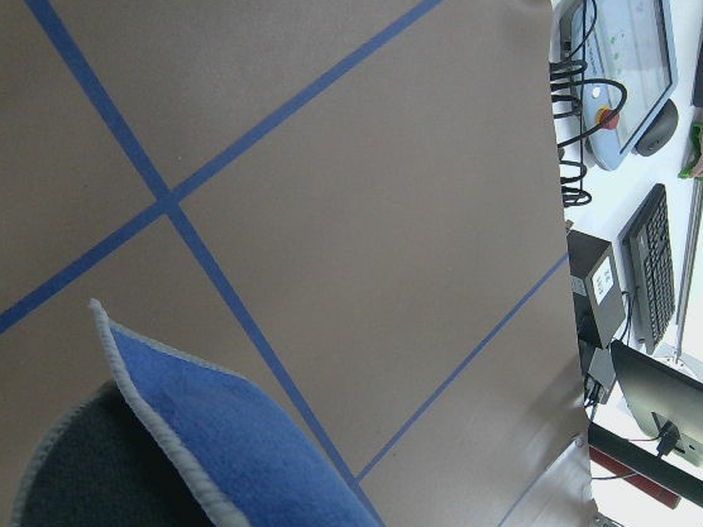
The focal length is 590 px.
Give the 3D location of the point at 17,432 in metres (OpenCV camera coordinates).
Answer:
(-0.206, 0.105, 0.358)

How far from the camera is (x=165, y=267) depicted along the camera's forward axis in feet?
1.274

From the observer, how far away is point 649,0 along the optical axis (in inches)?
33.16

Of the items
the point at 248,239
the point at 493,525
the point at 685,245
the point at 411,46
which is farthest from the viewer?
the point at 685,245

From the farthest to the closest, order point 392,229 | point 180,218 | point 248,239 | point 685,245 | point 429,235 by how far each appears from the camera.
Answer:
point 685,245
point 429,235
point 392,229
point 248,239
point 180,218

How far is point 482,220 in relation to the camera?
2.020 feet

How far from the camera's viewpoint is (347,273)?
508 millimetres

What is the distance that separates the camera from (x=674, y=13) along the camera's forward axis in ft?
3.085

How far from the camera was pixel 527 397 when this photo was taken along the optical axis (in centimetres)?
84.5

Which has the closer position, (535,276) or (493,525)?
(535,276)

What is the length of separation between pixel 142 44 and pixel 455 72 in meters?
0.281

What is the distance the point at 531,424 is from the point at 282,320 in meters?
0.555

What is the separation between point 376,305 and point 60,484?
379 millimetres

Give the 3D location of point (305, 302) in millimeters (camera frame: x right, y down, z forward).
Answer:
(-38, 32, 486)

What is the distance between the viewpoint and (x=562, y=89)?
74.8 cm

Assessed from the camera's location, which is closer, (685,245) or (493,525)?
(493,525)

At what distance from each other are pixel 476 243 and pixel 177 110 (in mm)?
365

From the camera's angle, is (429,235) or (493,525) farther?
(493,525)

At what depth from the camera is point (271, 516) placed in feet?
0.577

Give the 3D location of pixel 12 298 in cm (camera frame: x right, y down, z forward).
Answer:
(-19.3, 2.0, 32.9)

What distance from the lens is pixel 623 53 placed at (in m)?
0.843

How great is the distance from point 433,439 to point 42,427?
45.7cm

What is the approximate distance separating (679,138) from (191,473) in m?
1.207
